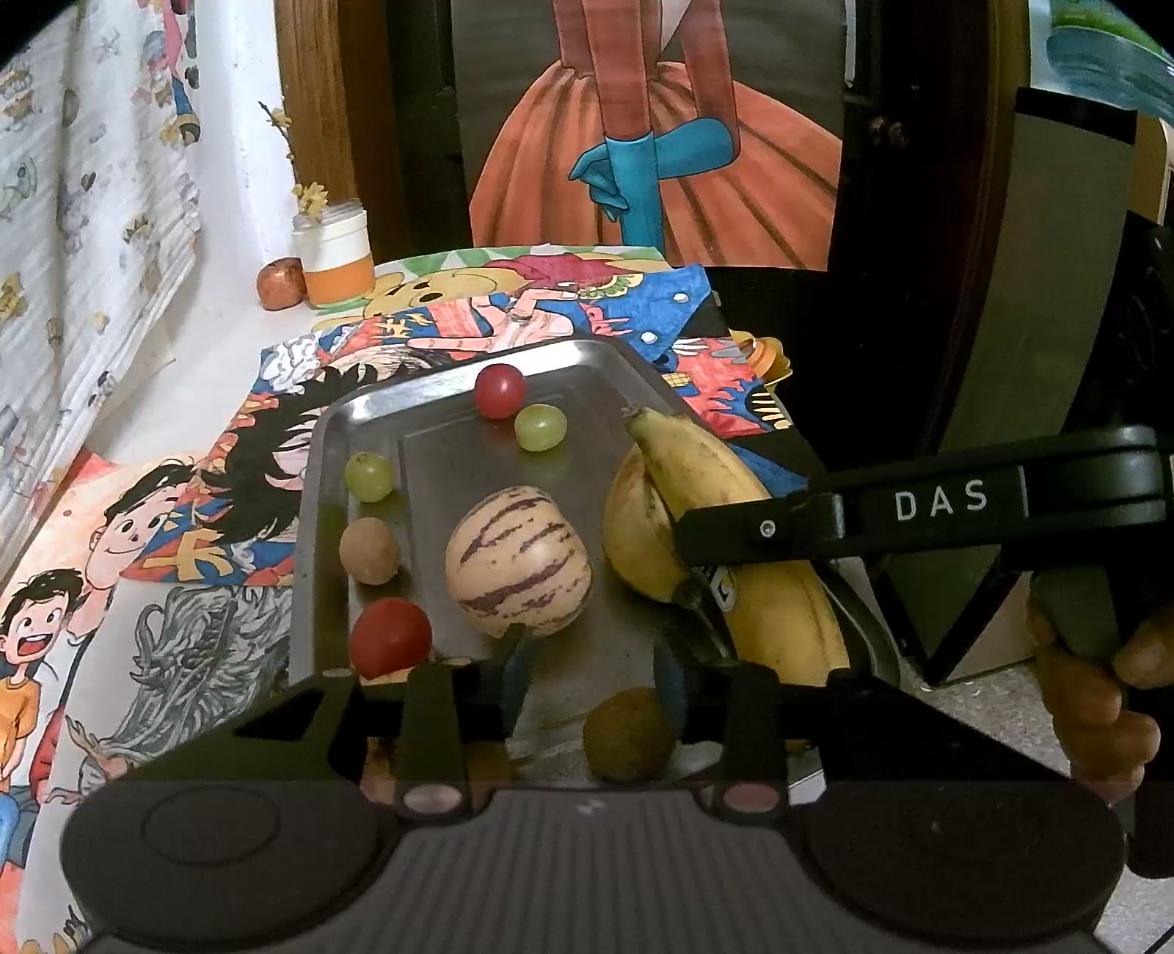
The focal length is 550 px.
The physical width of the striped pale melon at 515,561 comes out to 4.5 cm.
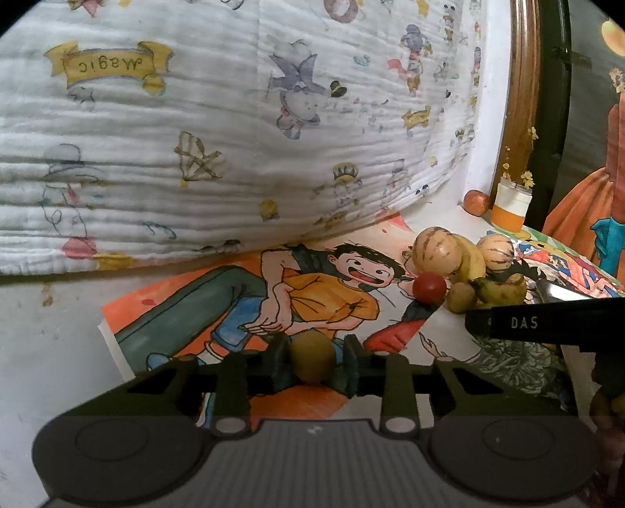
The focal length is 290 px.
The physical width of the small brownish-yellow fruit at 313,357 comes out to 2.2 cm.
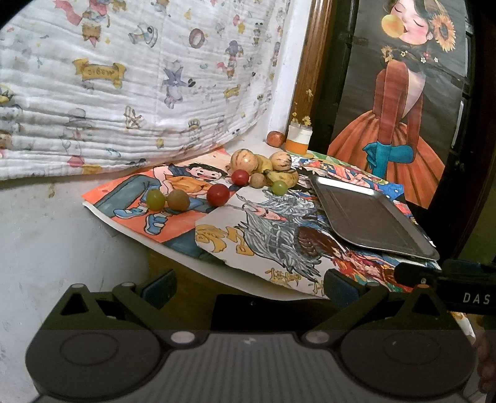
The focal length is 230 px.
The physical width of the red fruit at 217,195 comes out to 3.0 cm.
